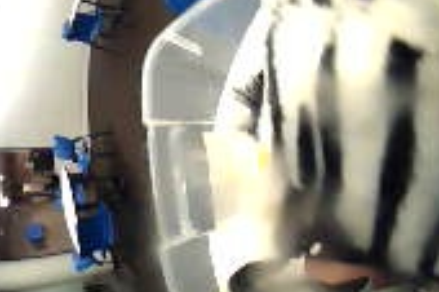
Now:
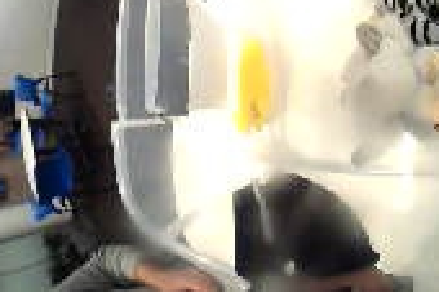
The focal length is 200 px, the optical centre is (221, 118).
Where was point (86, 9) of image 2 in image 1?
[115, 72]
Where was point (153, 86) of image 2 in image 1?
[185, 212]
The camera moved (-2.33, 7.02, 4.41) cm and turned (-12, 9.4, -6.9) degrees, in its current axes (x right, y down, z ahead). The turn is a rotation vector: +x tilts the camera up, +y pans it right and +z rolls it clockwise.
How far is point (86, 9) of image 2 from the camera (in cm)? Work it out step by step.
Same point in image 1: (115, 72)
Lens distortion: too large to triangulate
Estimated depth ≈ 213.7 cm
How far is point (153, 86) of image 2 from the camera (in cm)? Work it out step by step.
Same point in image 1: (185, 212)
Lens distortion: too large to triangulate
Estimated depth ≈ 14.4 cm
